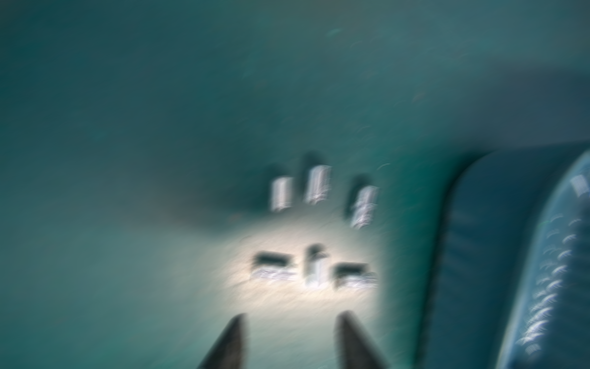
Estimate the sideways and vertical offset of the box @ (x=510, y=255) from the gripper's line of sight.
right by 11.4cm, up by 1.2cm

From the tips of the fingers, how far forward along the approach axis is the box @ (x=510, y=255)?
1.9cm

